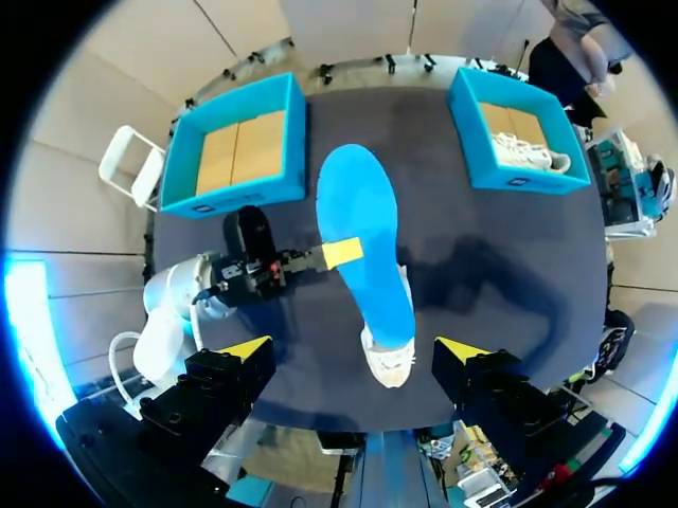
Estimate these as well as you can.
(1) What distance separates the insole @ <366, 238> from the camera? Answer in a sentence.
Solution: As far as I can tell, the insole @ <366, 238> is 23.9 cm from the camera.
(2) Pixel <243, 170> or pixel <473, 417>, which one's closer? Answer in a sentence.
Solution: Weighing pixel <473, 417> against pixel <243, 170> for camera distance, the nearer is pixel <473, 417>.
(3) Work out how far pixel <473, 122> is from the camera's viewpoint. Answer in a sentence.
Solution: In this image, the depth of pixel <473, 122> is roughly 38.2 cm.
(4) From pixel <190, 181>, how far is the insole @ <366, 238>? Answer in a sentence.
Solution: In the real scene, pixel <190, 181> and the insole @ <366, 238> are separated by 60.0 cm, point to point.
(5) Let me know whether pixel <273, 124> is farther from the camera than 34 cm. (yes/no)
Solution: yes
